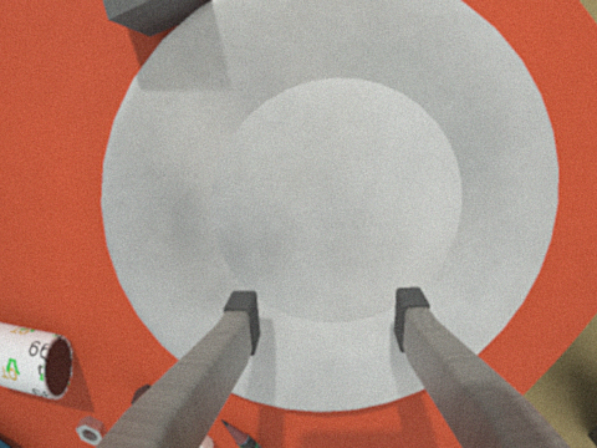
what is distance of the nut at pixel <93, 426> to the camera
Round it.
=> Its depth is about 19 centimeters.
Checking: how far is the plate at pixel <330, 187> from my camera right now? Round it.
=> The camera is 16 centimeters from the plate at pixel <330, 187>.
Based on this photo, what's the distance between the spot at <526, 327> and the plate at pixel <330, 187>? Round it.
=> Around 14 centimeters, point to point.
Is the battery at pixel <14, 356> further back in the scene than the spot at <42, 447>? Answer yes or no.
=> no
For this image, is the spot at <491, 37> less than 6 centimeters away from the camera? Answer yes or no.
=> no
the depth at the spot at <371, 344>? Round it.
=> It's roughly 18 centimeters from the lens.
